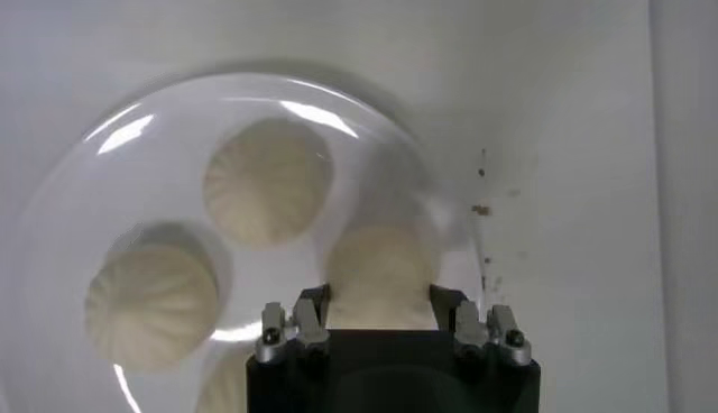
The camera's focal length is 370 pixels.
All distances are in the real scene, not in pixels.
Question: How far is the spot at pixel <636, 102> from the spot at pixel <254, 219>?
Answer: The direct distance between the spot at pixel <636, 102> and the spot at pixel <254, 219> works out to 12.5 in.

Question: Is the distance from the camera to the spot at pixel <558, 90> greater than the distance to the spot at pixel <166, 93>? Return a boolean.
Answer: True

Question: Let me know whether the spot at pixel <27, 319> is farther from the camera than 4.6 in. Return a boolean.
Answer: True

